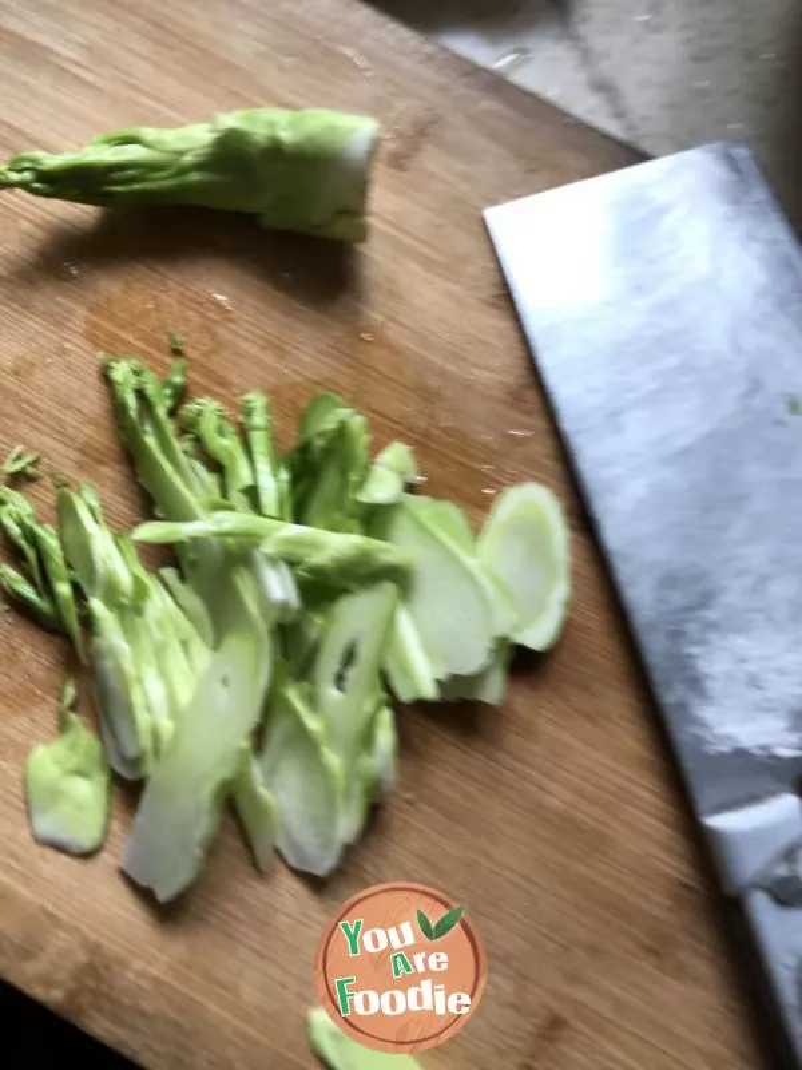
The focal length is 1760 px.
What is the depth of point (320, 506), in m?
0.547
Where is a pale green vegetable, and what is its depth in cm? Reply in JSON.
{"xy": [198, 769], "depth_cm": 51.1}
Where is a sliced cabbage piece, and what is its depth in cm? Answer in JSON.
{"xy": [529, 561], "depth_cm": 54.3}
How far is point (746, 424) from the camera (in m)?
0.554
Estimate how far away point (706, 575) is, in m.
0.539
